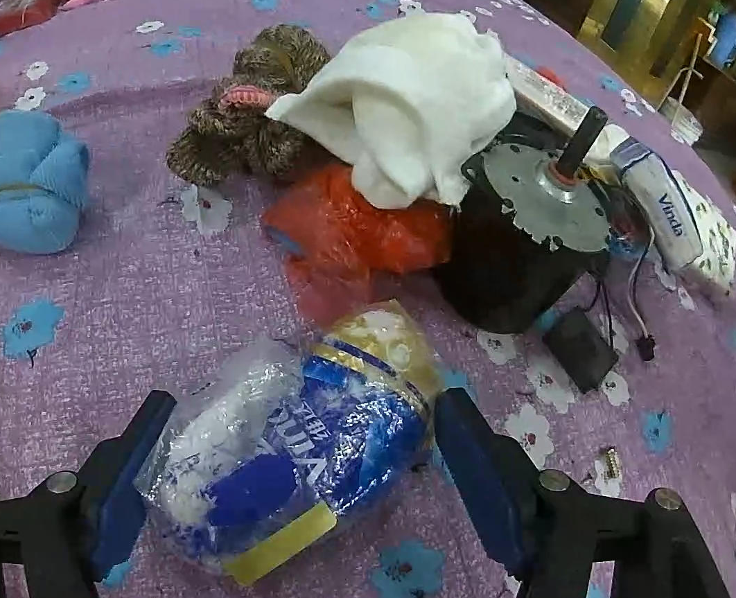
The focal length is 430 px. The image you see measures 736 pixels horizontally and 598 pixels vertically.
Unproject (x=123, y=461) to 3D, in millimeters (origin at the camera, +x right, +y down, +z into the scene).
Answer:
(-49, 34, 75)

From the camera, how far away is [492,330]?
181 millimetres

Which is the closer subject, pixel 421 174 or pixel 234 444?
pixel 234 444

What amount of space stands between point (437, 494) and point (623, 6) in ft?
9.054

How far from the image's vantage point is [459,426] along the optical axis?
0.100 meters

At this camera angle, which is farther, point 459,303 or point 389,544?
point 459,303

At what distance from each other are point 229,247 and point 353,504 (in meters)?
0.122

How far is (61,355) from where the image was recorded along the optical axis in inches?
5.20

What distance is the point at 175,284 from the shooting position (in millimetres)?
162

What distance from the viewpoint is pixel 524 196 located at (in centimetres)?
13.6

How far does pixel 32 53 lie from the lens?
0.760 feet

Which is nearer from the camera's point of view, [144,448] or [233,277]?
[144,448]

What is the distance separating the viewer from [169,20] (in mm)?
289

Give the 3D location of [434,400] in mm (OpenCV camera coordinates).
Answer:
(19, 28, 116)

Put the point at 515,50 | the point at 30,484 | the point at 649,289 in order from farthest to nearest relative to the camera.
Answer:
1. the point at 515,50
2. the point at 649,289
3. the point at 30,484

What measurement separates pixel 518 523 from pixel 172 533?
7.3cm

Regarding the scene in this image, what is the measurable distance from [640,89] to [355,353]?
2713mm

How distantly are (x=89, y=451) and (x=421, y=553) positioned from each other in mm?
120

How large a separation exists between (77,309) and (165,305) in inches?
1.49

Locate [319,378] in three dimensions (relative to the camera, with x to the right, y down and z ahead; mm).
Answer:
(-12, 20, 108)

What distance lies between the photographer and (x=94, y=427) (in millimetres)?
124

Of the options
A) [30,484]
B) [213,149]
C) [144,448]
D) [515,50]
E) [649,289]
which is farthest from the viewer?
[515,50]

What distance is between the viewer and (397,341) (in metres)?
0.123
